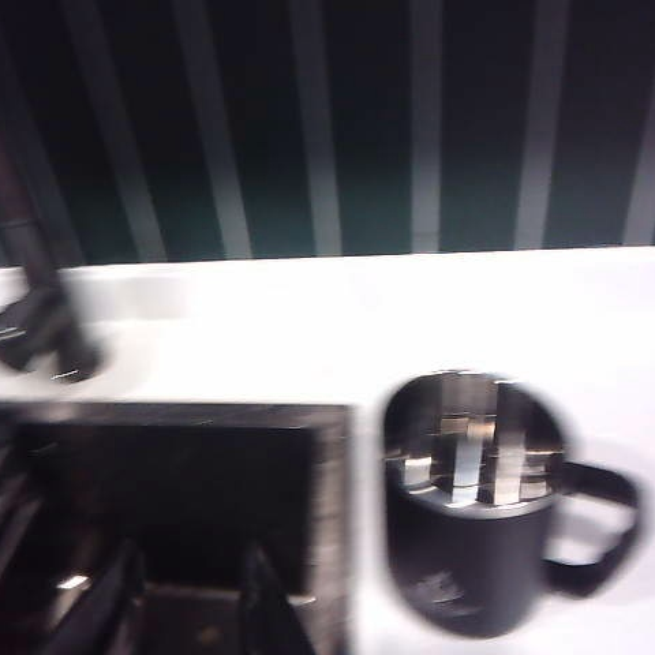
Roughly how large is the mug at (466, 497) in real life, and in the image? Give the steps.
Real size ≈ 12.7 cm
Opposite edges: (383, 425), (582, 597)
Size in pixels = sqrt((582 - 383)^2 + (597 - 425)^2) = 263 px
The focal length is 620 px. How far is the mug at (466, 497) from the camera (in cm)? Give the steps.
Depth = focal length * real size / size in pixels = 620 * 12.7 / 263 = 29.9 cm
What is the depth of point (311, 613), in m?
0.327
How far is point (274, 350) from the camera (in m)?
0.514
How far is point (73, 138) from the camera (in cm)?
48.2
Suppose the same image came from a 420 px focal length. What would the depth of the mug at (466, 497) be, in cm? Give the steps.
Depth = focal length * real size / size in pixels = 420 * 12.7 / 263 = 20.3 cm
